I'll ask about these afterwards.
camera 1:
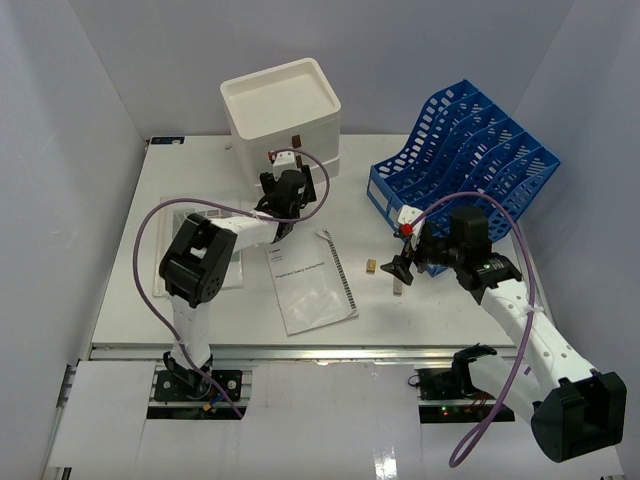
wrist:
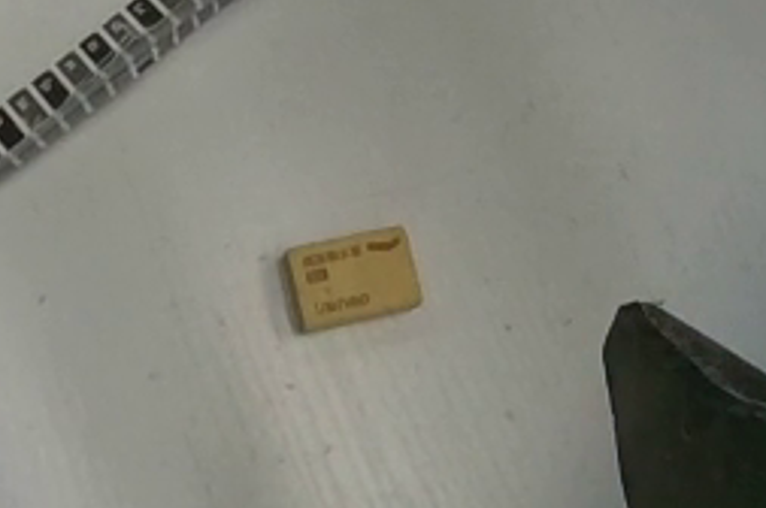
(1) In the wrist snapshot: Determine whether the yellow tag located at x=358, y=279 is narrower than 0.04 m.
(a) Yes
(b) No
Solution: (a)
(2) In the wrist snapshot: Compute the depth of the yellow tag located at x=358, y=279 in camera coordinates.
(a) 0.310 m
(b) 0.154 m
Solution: (a)
